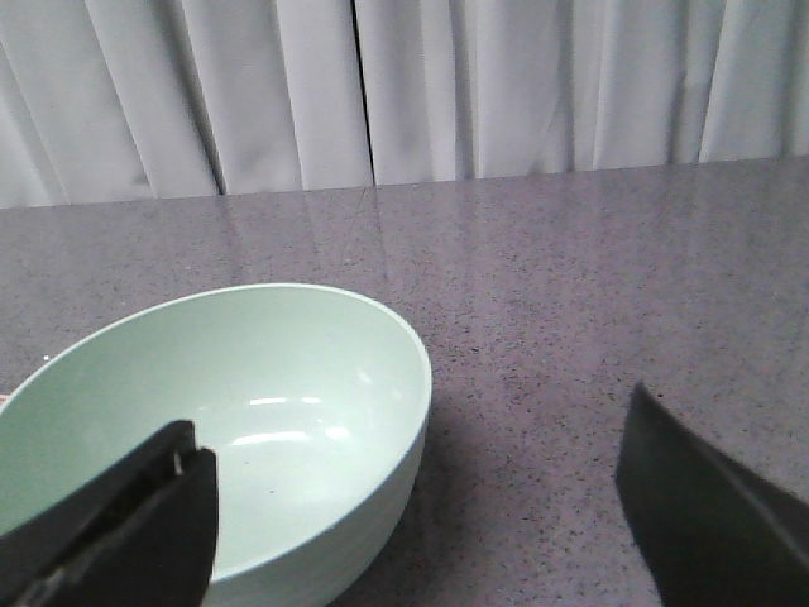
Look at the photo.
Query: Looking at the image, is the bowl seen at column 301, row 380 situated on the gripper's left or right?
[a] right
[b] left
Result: b
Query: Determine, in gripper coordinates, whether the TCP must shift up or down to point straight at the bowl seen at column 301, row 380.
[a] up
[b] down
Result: b
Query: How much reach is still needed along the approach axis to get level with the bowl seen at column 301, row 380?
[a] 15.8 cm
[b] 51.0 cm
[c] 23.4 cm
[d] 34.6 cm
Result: c
